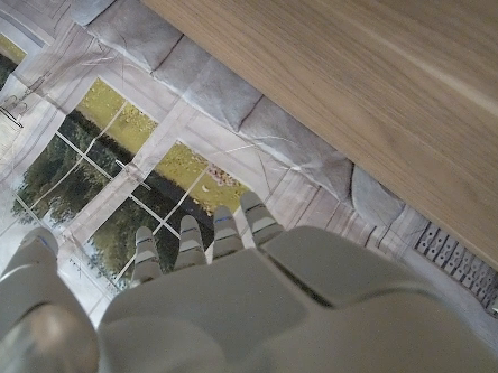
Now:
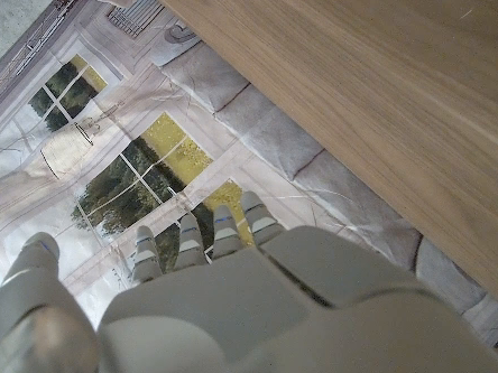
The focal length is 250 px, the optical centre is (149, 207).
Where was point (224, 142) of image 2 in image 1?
[167, 102]
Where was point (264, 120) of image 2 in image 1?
[203, 73]
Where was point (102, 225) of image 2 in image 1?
[50, 215]
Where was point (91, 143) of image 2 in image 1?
[20, 126]
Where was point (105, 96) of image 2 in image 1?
[27, 68]
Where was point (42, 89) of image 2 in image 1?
out of view
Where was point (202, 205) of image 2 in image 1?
[155, 173]
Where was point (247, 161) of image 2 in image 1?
[192, 119]
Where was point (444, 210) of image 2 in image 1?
[371, 135]
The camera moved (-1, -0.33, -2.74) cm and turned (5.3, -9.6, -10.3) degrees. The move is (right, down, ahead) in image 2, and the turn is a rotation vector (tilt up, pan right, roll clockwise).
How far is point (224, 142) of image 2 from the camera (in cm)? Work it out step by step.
Same point in image 1: (167, 102)
Lens distortion: small, but non-square pixels can throw off triangulation
Depth by eye ≈ 48.0 cm
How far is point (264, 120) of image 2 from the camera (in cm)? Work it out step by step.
Same point in image 1: (203, 73)
Lens distortion: small, but non-square pixels can throw off triangulation
Depth by eye ≈ 47.2 cm
